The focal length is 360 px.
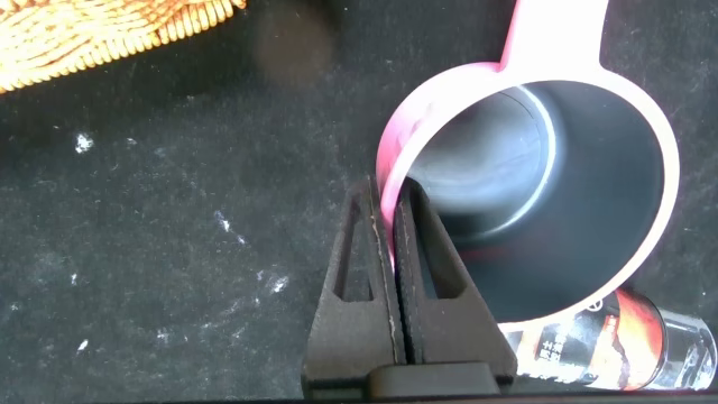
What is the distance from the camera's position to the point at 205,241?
0.145 m

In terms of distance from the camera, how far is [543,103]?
0.137 m

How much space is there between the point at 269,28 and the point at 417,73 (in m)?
0.061

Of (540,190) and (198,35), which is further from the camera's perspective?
(540,190)

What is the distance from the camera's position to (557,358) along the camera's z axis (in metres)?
0.166

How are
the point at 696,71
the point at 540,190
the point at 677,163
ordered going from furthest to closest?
1. the point at 696,71
2. the point at 540,190
3. the point at 677,163

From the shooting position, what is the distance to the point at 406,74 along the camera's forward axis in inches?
5.91

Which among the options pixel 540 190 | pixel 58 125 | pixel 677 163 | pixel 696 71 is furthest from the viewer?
pixel 696 71

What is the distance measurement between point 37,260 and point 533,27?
0.177 metres

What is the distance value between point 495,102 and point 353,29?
0.062 meters

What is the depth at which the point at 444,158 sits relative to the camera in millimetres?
149

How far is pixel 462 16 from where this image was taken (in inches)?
5.93

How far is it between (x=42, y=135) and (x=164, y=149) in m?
0.039

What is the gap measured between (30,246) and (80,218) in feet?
0.064

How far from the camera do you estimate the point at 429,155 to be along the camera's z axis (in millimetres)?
148

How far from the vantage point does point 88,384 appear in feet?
0.477

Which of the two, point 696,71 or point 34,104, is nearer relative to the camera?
point 34,104

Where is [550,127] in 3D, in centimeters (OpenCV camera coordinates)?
(7.8, -2.9, 14.2)

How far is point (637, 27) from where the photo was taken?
0.566 ft

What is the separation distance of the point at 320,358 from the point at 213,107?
0.104 metres

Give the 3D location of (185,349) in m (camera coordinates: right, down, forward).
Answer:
(-0.070, 0.063, 0.152)

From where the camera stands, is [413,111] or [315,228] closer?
[413,111]

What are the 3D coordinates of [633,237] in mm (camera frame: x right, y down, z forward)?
(90, 12, 114)
